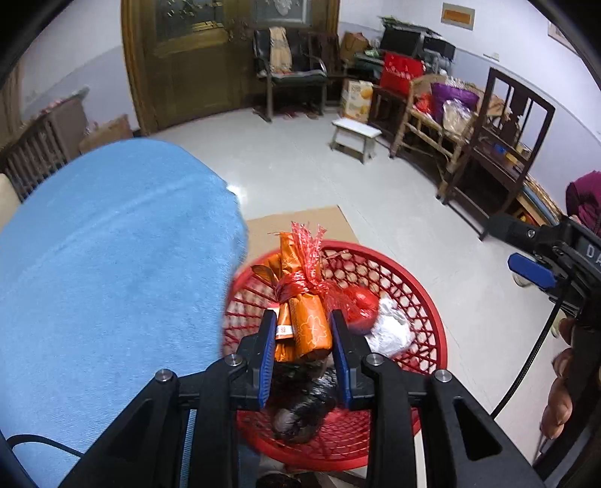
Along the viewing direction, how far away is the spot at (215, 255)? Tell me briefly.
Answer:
About 0.20 m.
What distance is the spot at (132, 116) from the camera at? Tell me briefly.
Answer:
Roughly 1.54 m from the viewpoint.
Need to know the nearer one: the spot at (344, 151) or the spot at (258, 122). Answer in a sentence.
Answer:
I'd say the spot at (344, 151).
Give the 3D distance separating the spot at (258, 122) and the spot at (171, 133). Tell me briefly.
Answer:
Just about 0.91 m.
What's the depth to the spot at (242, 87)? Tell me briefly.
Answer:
Looks like 1.94 m.
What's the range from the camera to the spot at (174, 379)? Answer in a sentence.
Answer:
It's roughly 0.06 m from the lens.
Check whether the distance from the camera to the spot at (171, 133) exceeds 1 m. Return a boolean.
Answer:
true
